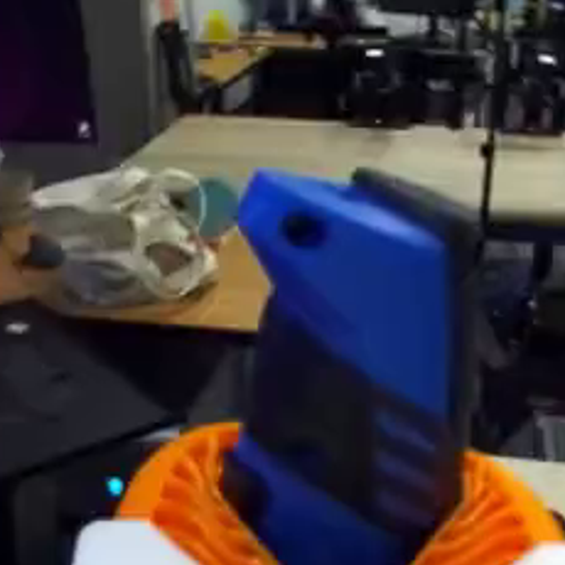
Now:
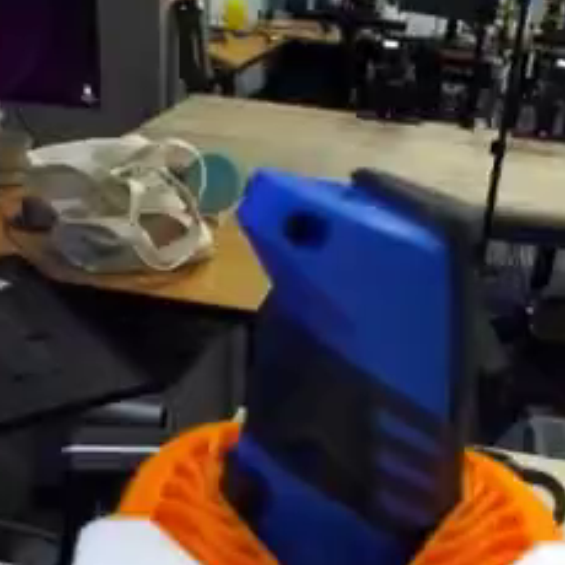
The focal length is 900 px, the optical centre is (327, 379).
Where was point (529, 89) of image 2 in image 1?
[515, 81]
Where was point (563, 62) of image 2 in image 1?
[545, 57]
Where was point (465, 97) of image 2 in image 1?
[452, 93]
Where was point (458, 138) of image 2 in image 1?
[448, 141]
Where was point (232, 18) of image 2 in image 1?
[215, 33]
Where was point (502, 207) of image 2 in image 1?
[497, 206]
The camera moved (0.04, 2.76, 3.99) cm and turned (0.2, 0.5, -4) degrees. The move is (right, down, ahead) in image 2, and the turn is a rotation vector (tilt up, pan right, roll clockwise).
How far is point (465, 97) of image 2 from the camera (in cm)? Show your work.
Same point in image 1: (452, 93)
Lens distortion: small
Corrected for the turn = (452, 93) rotated by (-0.2, -0.5, 4) degrees = (463, 106)
Parallax in y = 106 - 97 = 9 px, too small to triangulate
Depth by eye ≈ 336.5 cm
